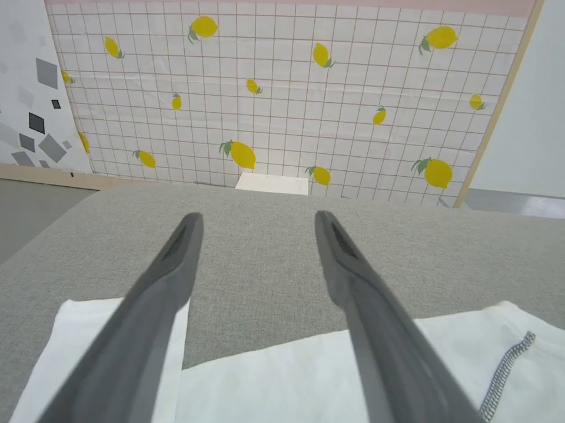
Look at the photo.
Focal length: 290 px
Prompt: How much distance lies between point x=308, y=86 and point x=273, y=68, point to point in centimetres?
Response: 10.5

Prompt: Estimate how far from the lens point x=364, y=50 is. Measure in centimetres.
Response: 72.7

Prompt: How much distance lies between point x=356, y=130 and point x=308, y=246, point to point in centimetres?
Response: 62.3

